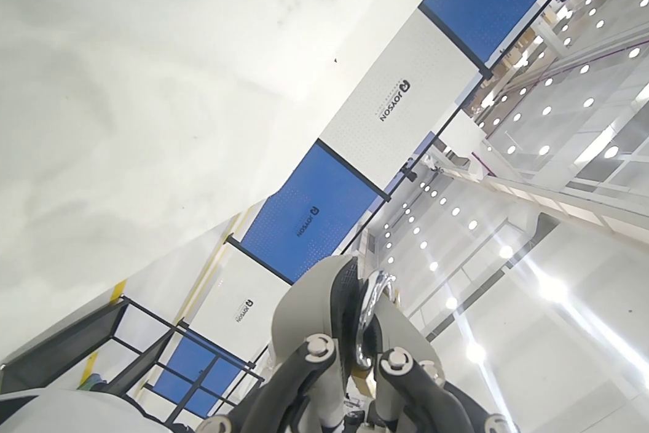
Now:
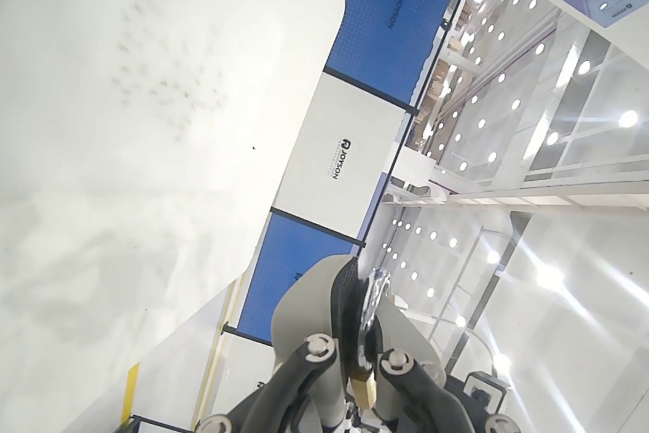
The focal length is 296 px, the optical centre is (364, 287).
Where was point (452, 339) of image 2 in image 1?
[438, 316]
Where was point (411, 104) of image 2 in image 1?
[487, 65]
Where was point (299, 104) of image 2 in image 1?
[392, 26]
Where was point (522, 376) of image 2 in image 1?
[492, 370]
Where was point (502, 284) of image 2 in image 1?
[504, 281]
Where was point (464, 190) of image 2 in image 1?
[503, 175]
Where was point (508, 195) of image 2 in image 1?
[545, 195]
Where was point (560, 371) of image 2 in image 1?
[527, 377]
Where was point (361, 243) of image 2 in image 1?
[386, 196]
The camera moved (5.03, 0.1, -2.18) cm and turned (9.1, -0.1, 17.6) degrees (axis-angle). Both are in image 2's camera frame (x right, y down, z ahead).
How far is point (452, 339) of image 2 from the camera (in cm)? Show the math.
Same point in image 1: (438, 316)
Lens distortion: small
Corrected for the turn = (438, 316) rotated by (-9.1, 0.1, -17.6) degrees = (453, 339)
Disparity in x = 453 - 452 = 1 px, too small to triangulate
Estimated depth ≈ 999.4 cm
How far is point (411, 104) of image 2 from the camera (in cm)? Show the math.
Same point in image 1: (487, 65)
Lens distortion: too large to triangulate
Estimated depth ≈ 286.9 cm
